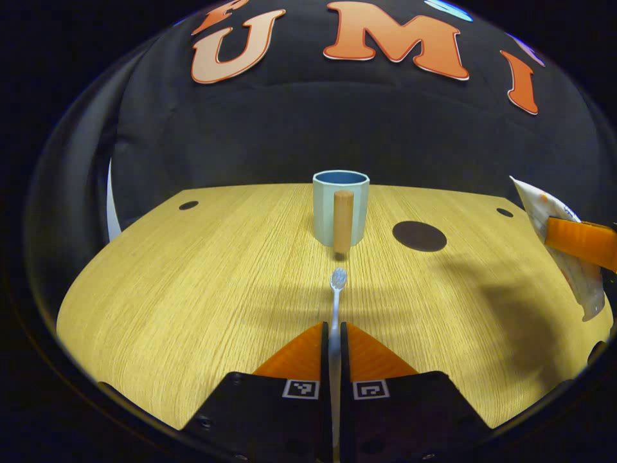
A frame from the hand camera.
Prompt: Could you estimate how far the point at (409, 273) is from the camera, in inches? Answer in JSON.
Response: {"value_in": 9.6}

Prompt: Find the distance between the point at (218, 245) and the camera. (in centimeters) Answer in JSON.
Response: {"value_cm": 32.9}

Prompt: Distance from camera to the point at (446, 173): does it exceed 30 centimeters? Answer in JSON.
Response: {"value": true}

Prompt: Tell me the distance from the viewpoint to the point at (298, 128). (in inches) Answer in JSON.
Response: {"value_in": 17.9}

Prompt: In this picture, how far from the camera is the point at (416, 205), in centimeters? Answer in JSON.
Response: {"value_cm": 42.0}

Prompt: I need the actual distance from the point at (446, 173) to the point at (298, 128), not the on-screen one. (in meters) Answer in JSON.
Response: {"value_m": 0.427}

